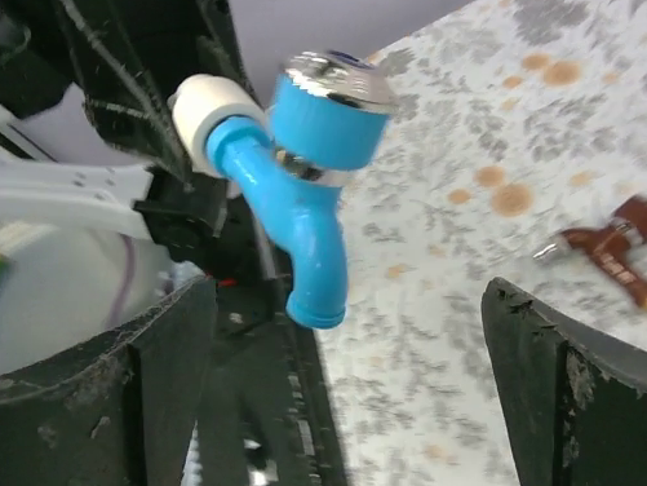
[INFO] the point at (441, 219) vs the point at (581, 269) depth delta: 9.4 cm
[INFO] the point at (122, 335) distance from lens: 10.4 cm
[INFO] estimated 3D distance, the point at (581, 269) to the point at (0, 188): 53.8 cm
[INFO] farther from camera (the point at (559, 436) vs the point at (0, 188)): The point at (0, 188)
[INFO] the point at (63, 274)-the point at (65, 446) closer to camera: The point at (65, 446)
